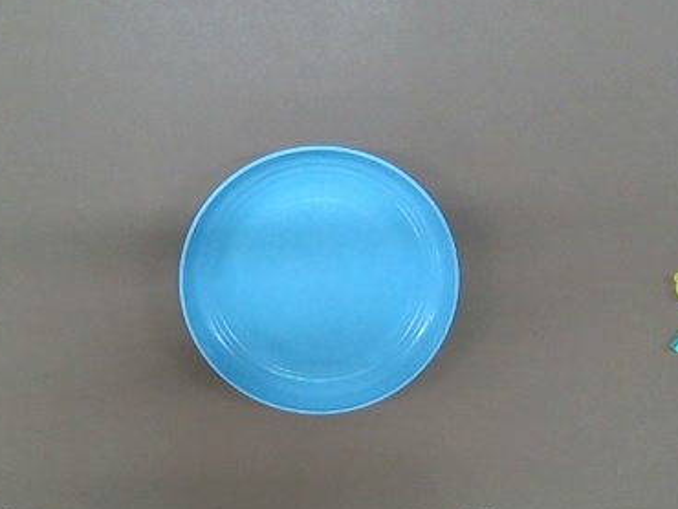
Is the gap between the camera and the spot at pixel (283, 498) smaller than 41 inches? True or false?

True.

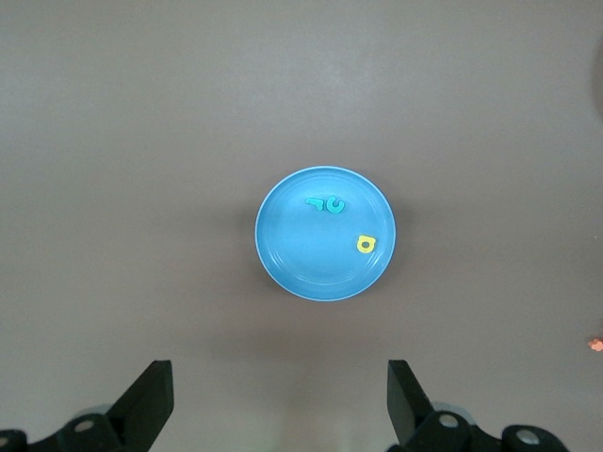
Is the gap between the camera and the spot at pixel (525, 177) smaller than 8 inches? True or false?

False.

